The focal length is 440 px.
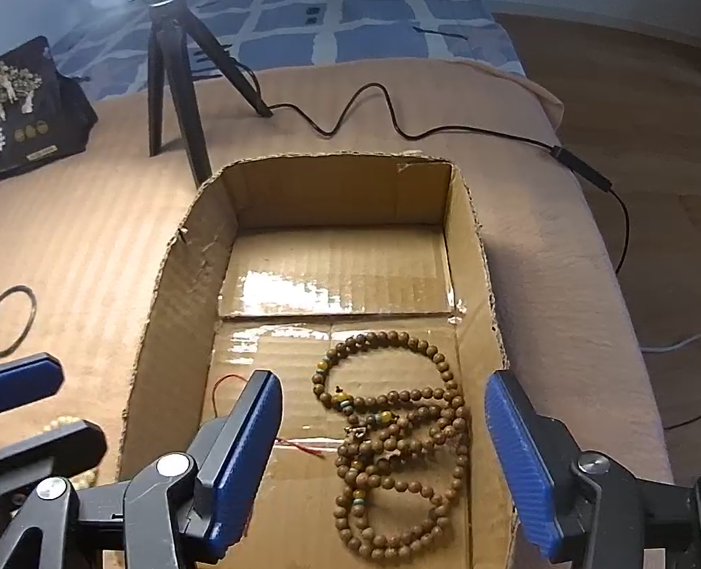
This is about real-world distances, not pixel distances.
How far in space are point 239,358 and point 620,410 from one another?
9.58 inches

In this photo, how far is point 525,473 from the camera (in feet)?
0.26

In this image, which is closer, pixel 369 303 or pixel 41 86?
pixel 369 303

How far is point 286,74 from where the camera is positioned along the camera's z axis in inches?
18.57

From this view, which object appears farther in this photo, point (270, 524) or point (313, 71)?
point (313, 71)

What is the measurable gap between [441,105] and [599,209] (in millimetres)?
511

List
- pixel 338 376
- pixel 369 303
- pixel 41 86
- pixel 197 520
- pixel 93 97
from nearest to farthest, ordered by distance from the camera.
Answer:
pixel 197 520 → pixel 338 376 → pixel 369 303 → pixel 41 86 → pixel 93 97

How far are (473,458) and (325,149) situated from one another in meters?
0.29

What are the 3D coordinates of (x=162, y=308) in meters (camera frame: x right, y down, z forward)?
(-0.105, 0.014, 0.229)

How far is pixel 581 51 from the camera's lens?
1141 millimetres

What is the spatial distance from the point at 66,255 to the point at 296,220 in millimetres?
223

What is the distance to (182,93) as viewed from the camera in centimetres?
31.4

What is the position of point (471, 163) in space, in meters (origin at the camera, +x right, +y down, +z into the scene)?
(0.104, -0.106, 0.363)

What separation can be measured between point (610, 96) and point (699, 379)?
83.4 cm

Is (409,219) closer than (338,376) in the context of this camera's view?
No

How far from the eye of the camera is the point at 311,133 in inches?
15.76

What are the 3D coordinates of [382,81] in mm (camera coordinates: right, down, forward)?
(33, -222, 444)

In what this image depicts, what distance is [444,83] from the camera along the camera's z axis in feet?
1.44

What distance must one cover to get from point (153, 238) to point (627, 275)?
71.6 centimetres

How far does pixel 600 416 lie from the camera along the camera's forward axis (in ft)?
0.76

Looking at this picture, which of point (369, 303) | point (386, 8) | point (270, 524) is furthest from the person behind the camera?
point (386, 8)

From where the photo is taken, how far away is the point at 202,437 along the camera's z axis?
0.09 m

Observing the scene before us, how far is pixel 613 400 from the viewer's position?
23.6cm
